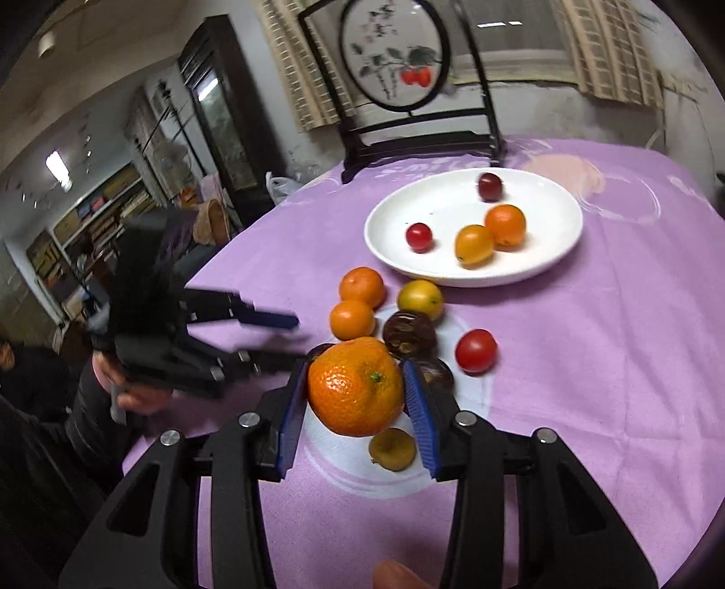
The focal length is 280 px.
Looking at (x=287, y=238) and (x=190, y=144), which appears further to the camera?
(x=190, y=144)

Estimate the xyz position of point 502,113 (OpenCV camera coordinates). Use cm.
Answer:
(55.6, -70.5, 80.2)

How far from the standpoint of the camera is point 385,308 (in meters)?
0.260

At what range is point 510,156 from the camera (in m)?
0.432

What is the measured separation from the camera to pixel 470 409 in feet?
0.538

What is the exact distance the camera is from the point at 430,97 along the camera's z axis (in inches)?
16.05

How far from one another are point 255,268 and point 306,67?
1111 mm

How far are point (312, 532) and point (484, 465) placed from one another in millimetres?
142

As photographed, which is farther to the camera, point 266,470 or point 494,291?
point 494,291

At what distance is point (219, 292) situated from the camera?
0.767ft

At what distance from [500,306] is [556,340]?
0.195 feet

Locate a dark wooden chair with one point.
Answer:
(408, 136)

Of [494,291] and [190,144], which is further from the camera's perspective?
[190,144]

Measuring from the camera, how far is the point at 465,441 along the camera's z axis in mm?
68

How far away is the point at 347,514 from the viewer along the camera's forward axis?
0.133 meters

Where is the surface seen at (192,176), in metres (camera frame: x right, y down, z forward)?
(-1.435, -1.035, 1.929)

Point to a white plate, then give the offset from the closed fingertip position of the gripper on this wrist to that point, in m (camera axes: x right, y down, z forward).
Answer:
(558, 254), offset (0.161, -0.071, 0.054)

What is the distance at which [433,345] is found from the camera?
0.191 metres

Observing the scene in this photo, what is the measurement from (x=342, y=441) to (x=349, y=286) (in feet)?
0.451
